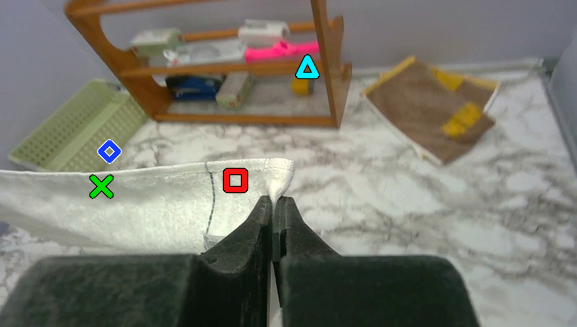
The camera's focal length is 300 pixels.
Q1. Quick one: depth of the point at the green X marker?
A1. The estimated depth of the point at the green X marker from the camera is 8.4 in.

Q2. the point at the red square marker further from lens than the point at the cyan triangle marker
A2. No

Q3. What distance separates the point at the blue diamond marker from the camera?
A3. The point at the blue diamond marker is at a depth of 28.3 in.

